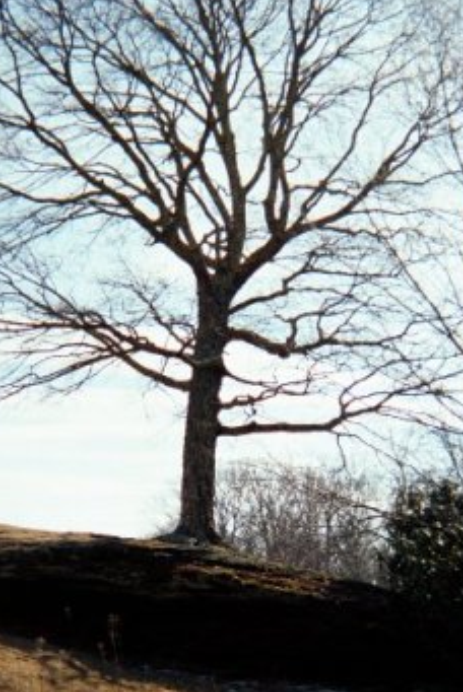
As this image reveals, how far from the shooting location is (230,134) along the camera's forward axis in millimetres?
17882

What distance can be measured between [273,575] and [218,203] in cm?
809

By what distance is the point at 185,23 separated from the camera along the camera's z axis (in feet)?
57.4

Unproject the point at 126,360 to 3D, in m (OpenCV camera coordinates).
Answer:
(-1.62, 0.23, 16.31)

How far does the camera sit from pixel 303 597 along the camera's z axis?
10.6 metres

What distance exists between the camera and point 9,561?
1023cm

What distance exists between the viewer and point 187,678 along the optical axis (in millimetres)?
9527

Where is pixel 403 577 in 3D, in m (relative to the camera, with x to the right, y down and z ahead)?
(1.82, 2.44, 10.96)

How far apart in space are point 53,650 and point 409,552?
394cm

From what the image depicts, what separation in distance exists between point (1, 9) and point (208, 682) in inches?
463

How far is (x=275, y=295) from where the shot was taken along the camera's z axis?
55.0 feet

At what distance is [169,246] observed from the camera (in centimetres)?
1713

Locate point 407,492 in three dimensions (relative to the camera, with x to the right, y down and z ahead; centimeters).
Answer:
(205, 171, 1219)

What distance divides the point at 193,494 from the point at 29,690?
8.18 metres

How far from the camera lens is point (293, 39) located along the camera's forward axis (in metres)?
17.6

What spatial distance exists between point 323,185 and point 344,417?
12.8 feet

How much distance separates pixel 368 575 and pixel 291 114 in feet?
56.7

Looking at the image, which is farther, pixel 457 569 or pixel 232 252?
pixel 232 252

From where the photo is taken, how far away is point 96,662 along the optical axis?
30.3 ft
